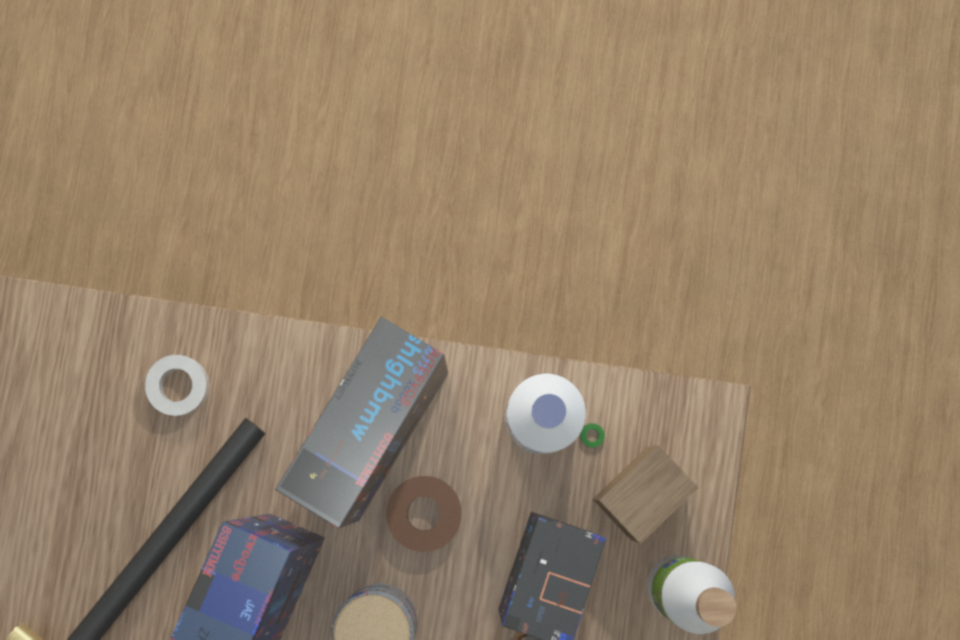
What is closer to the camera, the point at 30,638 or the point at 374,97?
the point at 30,638

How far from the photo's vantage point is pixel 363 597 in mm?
1312

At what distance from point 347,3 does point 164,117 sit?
31.6 cm

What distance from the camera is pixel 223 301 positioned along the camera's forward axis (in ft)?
7.133

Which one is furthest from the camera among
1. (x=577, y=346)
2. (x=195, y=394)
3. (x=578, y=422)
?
(x=577, y=346)

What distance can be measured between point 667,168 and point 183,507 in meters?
1.039

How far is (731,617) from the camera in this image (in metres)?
1.201

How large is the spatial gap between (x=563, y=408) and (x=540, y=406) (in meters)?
0.020

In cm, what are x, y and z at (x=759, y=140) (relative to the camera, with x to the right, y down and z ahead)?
(40.8, -26.2, 220.4)

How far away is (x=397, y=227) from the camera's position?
2187 millimetres

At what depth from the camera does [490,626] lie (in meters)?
1.427

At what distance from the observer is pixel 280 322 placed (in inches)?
57.33

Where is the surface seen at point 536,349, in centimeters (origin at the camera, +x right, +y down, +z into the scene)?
(8.1, 4.2, 217.0)

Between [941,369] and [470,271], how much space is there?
0.693m

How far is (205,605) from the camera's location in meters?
1.154

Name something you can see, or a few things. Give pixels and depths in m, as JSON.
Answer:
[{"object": "box", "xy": [550, 579], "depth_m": 1.265}, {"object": "gear", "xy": [586, 440], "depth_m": 1.438}]

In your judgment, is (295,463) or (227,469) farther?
(227,469)

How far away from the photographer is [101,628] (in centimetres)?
140.2
